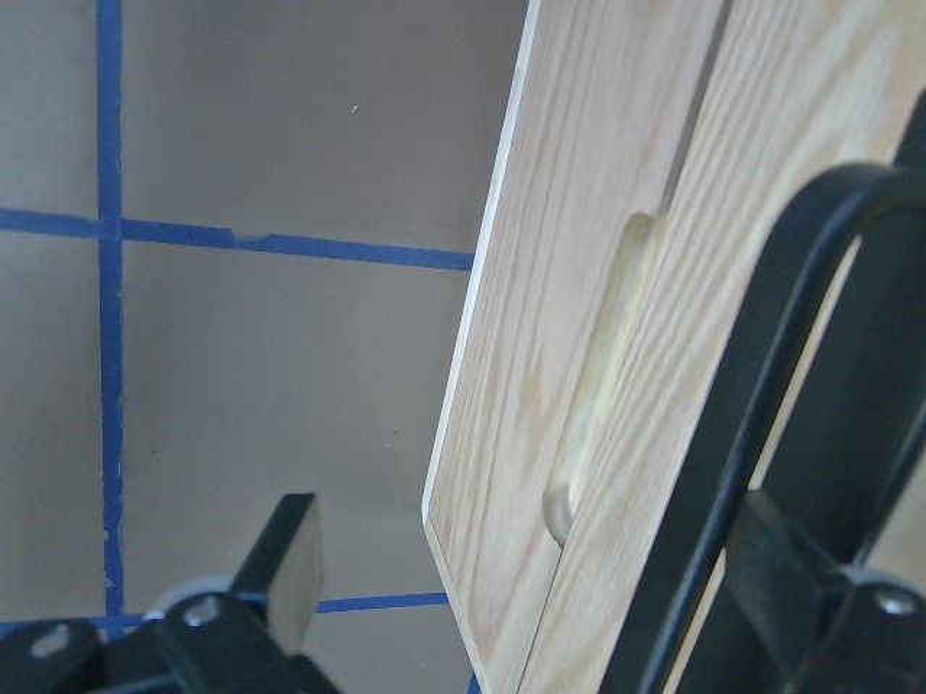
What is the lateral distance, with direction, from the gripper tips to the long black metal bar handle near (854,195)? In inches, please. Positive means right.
2.1

